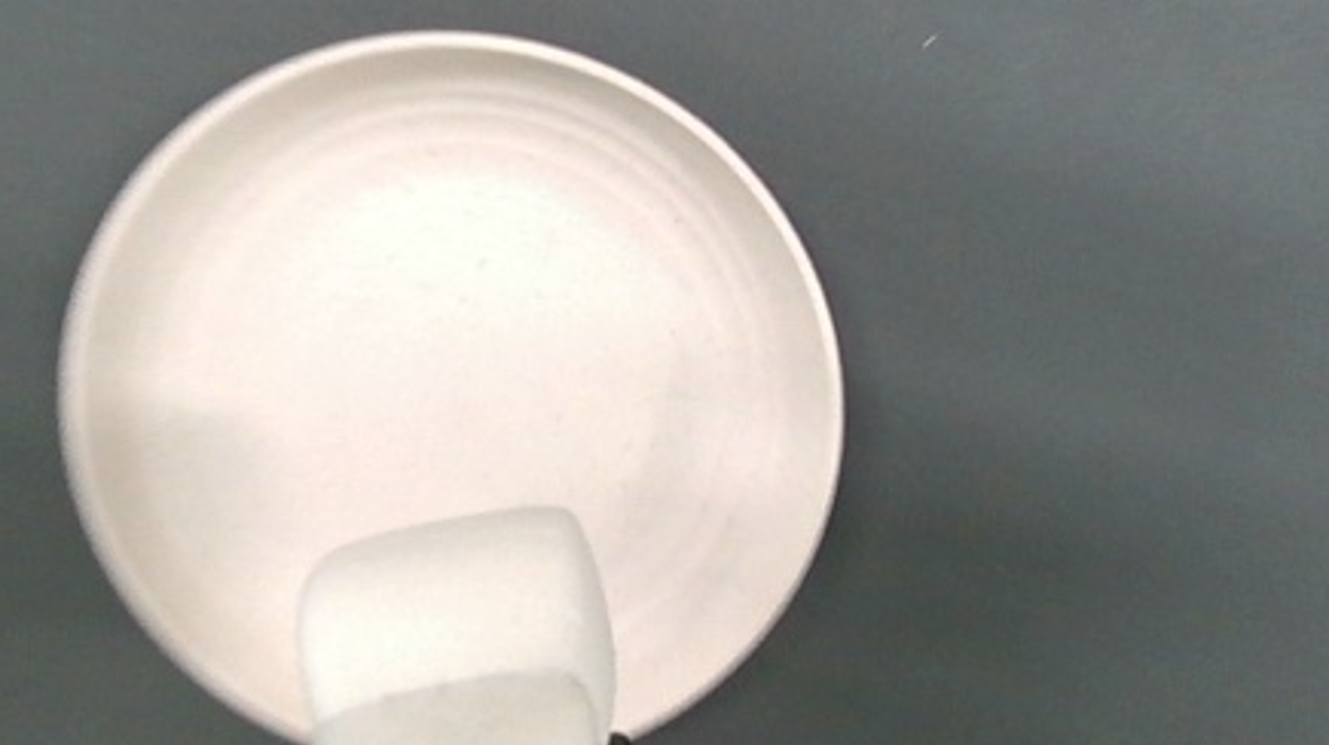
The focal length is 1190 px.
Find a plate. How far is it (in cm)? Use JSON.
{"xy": [438, 273], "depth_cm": 31.7}
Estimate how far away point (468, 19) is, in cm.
30.5
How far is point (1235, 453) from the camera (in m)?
0.34
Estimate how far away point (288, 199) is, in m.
0.31
